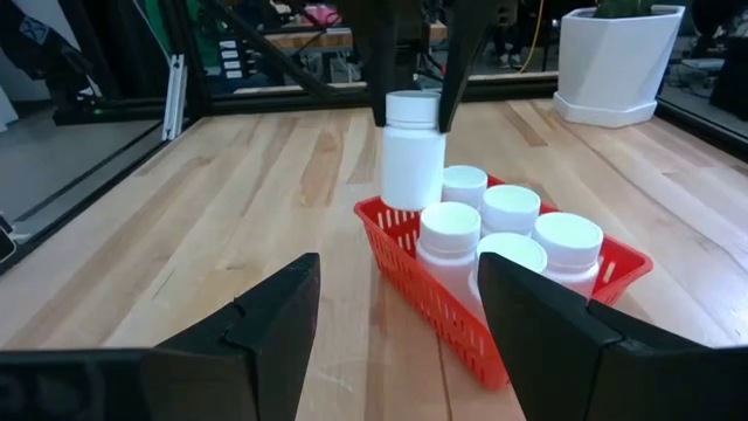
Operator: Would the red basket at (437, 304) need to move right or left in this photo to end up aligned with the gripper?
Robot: Left.
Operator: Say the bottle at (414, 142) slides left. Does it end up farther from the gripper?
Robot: Nope.
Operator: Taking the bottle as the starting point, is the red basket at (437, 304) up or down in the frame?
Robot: Down.
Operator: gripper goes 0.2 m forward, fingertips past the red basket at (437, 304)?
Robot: Yep.
